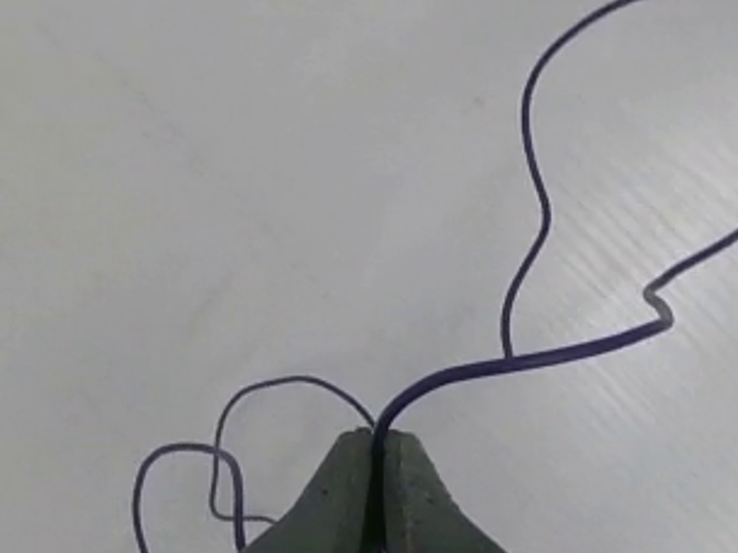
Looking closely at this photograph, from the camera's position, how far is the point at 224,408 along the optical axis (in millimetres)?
343

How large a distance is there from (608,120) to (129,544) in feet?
0.751

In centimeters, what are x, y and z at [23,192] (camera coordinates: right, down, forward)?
(-12.9, -3.1, 36.0)

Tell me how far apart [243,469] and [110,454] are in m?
0.051

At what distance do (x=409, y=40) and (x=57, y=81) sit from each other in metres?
0.132

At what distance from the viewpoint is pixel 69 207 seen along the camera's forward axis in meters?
0.357

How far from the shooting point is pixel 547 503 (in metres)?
0.325

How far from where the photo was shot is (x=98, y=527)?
1.143ft

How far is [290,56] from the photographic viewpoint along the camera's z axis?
0.347 m

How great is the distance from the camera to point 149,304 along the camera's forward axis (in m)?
0.350

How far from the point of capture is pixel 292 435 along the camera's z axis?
33.9 cm

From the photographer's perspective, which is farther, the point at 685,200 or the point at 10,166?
the point at 10,166

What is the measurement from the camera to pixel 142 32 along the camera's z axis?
0.356m

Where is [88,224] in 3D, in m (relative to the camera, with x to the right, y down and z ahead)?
(-0.103, -0.019, 0.355)

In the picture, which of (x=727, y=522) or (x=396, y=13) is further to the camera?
(x=396, y=13)

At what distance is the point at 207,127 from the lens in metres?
0.350

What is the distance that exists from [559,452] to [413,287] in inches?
3.01

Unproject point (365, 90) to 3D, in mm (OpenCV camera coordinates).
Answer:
(-1, -65, 342)

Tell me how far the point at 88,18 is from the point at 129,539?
19.3 cm

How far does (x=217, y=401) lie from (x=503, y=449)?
0.341ft
